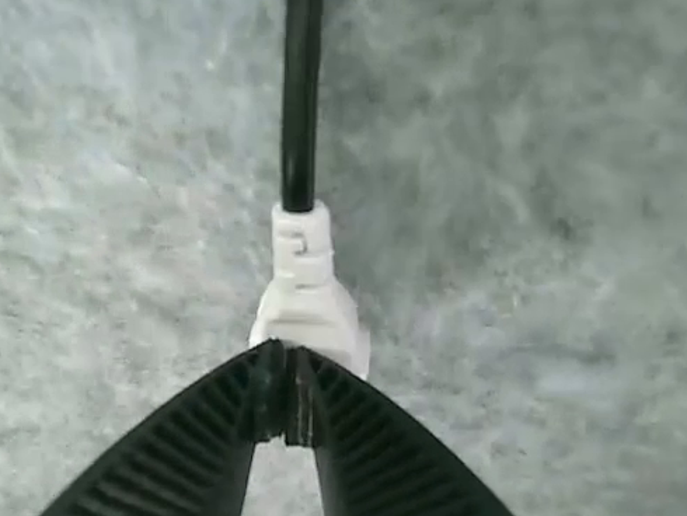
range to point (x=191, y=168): 10.9 cm
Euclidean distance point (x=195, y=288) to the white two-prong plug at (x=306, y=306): 2.3 cm
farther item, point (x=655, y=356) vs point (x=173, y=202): point (x=655, y=356)
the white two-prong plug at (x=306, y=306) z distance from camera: 11.8 cm
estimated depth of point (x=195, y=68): 9.9 cm
